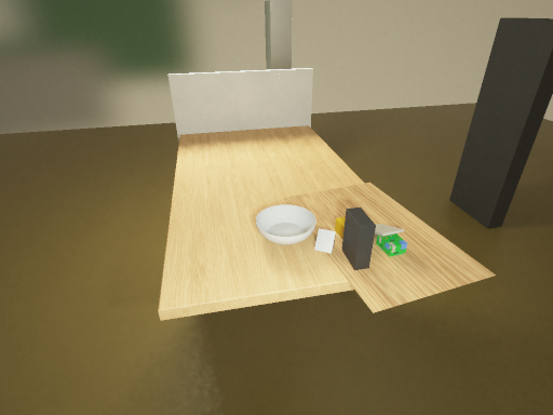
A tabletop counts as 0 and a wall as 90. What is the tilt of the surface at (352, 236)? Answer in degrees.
90 deg
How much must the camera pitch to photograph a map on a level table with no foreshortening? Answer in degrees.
60 deg
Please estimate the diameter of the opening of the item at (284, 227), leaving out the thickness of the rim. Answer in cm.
14.4 centimeters
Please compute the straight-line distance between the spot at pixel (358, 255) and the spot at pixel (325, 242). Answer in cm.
10.0 centimeters
